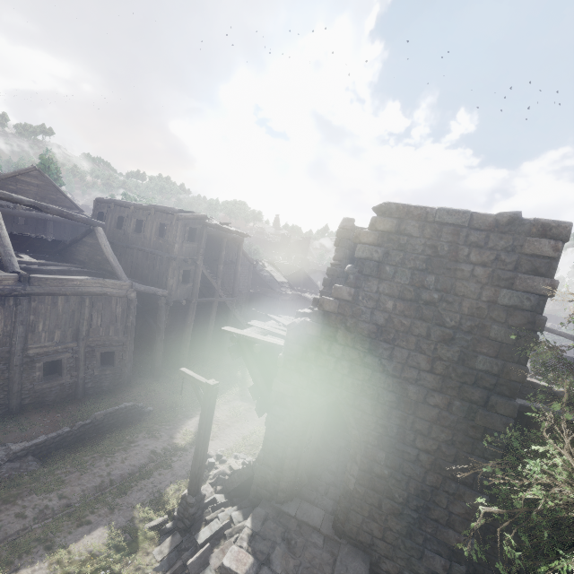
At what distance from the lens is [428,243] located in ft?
24.1

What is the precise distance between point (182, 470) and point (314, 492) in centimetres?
503

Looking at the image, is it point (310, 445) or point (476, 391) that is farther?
point (310, 445)

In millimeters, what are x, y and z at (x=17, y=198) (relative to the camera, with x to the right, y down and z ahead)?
(-13462, -4413, 14336)

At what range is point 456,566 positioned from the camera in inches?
287

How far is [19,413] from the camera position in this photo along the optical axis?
12.1 m

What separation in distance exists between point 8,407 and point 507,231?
1852 centimetres

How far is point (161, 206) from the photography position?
732 inches

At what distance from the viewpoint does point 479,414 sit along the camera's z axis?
6980 mm

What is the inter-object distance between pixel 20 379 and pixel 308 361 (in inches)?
484

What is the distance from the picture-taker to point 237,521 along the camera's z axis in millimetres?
8734

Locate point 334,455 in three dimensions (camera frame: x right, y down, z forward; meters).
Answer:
(1.99, 7.12, 12.16)

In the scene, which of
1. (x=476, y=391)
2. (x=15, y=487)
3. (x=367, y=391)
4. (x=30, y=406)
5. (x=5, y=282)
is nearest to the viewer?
(x=476, y=391)

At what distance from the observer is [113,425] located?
12.7m

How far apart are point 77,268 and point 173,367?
29.0ft

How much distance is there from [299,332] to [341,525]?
571 cm

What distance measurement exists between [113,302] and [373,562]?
15029mm

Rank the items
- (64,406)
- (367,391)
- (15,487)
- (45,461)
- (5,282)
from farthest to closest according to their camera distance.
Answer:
(64,406)
(5,282)
(45,461)
(15,487)
(367,391)

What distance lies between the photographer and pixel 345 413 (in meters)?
8.26

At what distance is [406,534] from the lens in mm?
7746

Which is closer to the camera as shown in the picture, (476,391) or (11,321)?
(476,391)

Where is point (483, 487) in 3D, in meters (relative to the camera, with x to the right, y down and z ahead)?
(4.80, 4.89, 7.00)

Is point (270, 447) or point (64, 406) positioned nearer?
point (270, 447)
